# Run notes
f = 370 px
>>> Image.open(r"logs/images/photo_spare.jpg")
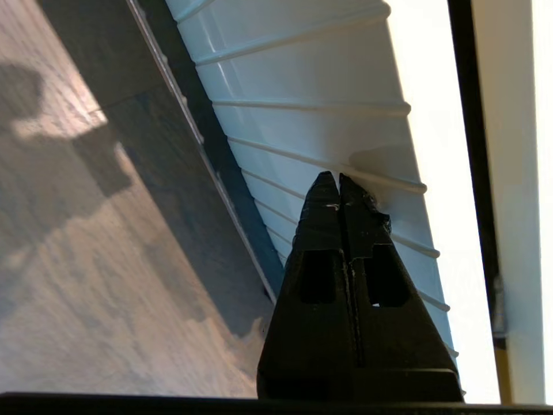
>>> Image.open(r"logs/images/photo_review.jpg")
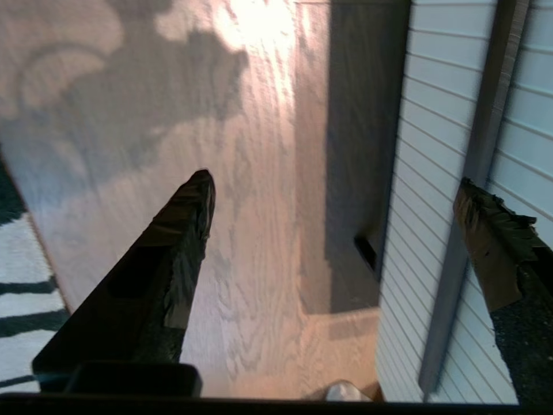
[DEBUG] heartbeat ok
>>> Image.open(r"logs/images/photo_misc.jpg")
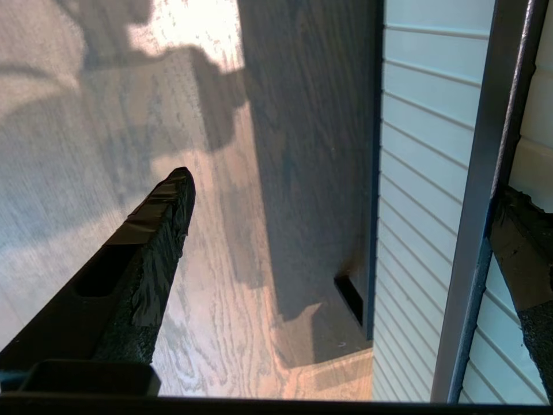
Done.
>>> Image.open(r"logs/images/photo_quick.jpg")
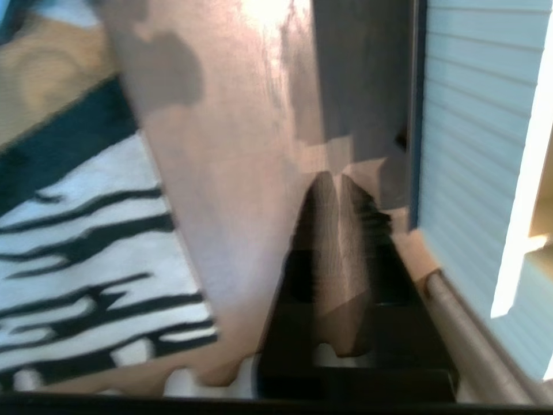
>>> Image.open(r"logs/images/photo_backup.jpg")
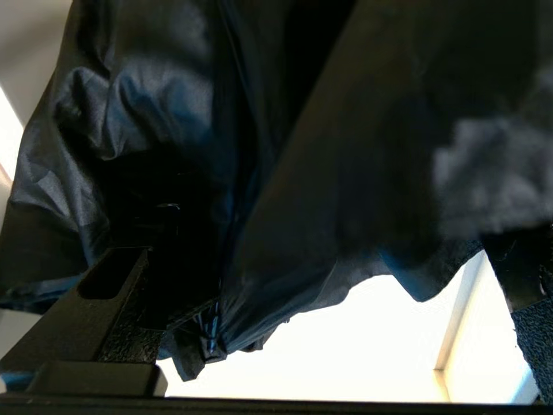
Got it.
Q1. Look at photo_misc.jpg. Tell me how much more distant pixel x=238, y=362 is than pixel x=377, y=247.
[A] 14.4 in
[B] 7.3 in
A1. [B]

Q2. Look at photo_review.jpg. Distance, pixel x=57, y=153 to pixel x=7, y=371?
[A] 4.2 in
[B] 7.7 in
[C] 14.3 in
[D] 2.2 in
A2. [C]

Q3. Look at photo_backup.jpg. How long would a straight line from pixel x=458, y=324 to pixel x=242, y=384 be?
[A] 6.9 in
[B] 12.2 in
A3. [A]

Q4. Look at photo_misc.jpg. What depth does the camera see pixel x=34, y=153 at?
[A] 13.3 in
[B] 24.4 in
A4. [A]

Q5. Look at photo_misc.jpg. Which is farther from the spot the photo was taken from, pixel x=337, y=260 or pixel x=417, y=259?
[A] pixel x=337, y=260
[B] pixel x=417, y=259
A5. [A]

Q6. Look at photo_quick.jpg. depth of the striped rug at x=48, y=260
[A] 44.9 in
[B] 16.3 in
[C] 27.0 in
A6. [C]

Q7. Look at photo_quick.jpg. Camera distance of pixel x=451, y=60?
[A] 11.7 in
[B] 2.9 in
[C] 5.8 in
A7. [A]

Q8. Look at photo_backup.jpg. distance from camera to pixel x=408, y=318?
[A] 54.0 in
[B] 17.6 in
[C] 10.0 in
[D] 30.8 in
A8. [C]

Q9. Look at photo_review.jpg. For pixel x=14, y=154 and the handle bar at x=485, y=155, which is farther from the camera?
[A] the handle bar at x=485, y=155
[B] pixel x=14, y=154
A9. [B]

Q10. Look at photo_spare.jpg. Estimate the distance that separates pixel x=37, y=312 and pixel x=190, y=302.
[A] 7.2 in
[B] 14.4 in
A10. [A]

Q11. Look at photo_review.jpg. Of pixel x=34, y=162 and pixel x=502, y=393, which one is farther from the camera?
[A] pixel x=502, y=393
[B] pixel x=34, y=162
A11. [B]

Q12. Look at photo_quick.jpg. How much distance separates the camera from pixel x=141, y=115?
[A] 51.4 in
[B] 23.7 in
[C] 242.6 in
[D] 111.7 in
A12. [B]

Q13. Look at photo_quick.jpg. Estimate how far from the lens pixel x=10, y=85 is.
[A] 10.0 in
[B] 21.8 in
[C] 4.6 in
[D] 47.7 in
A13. [B]

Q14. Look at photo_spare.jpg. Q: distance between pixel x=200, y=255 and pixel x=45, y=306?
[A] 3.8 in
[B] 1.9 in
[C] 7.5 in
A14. [C]

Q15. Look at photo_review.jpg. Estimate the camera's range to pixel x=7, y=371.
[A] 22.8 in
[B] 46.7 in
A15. [A]

